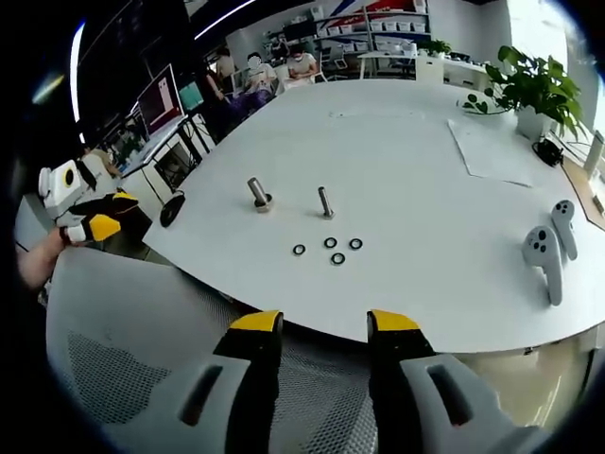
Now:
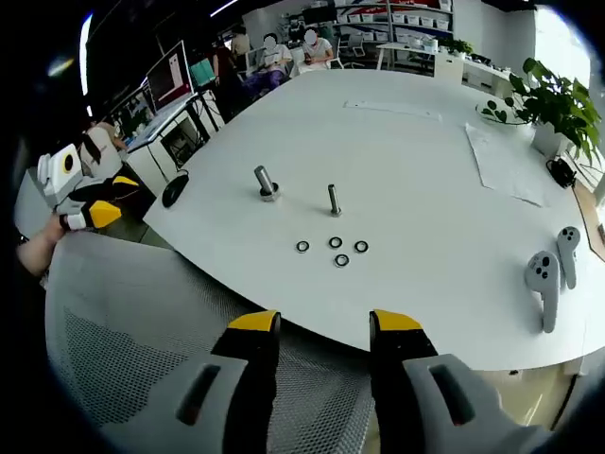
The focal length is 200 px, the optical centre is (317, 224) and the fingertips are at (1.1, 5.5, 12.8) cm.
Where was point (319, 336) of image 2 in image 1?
[323, 334]
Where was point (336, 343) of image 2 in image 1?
[341, 340]
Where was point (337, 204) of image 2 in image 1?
[328, 207]
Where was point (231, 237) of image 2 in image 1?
[229, 249]
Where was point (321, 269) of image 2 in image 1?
[318, 269]
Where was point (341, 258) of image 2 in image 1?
[337, 257]
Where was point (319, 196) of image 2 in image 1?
[312, 200]
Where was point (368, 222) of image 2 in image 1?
[360, 221]
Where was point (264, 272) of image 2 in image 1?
[263, 278]
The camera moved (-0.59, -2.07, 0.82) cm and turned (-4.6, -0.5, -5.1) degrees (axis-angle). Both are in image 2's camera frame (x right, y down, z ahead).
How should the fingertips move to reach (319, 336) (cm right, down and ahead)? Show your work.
Same point in image 1: (323, 334)
Lens distortion: large, but it has little effect on this depth
Corrected for the turn = (323, 334) rotated by (4.6, 0.5, 5.1) degrees = (316, 314)
Disparity in y = 314 - 336 = -22 px
Pixels from centre = 314 - 224 = 90 px
Depth = (focal length * move down - pixels from centre * move ahead) / disparity = (200 * (-2.07) - 90 * 0.82) / (-22) = (-414 - 73.8) / (-22) = -487.8 / (-22) = 22.2 cm
Right of the camera ~ 0.2 cm
Down from the camera ~ 14.0 cm
From the fingertips = (right, down, depth) - fingertips = (0.2, 14.0, 22.2) - (1.1, 5.5, 12.8) = (-0.9, 8.5, 9.4) cm
Between the fingers? no
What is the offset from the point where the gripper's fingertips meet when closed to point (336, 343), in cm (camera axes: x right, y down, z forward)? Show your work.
Same point in image 1: (341, 340)
Lens distortion: too large to triangulate
Depth by eye ~ 21.5 cm
Right of the camera ~ 2.3 cm
Down from the camera ~ 14.8 cm
From the fingertips = (right, down, depth) - fingertips = (2.3, 14.8, 21.5) - (1.1, 5.5, 12.8) = (1.2, 9.3, 8.7) cm
Between the fingers? no
